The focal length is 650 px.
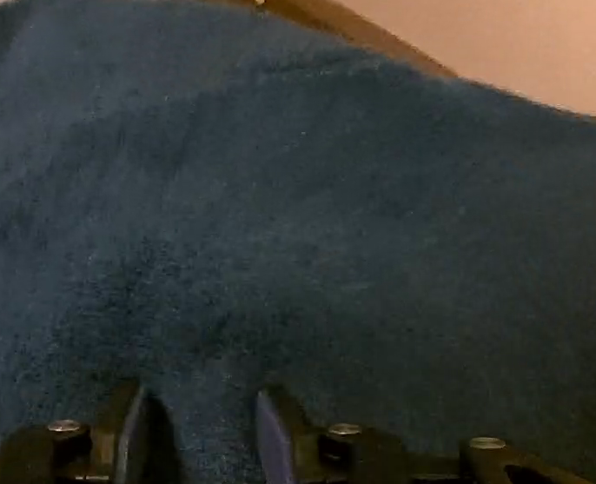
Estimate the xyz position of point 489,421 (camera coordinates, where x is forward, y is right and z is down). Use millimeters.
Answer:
(129, 41, 37)

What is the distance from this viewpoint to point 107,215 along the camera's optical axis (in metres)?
0.170

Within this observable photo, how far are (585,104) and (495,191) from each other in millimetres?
1032

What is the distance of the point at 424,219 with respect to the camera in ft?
0.565

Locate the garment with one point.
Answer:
(238,202)

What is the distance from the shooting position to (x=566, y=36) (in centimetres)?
101.8

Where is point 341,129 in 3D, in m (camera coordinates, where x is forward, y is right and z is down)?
(0.181, 0.012, -0.031)

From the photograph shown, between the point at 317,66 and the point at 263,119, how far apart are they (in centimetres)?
3.0

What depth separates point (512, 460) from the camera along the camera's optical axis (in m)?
0.085

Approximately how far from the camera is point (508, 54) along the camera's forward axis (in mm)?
1142

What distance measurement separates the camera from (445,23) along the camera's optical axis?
1.223 metres

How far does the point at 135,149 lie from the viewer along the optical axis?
178 mm

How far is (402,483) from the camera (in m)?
0.080

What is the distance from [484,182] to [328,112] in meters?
0.049

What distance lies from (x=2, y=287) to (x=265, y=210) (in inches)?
3.00
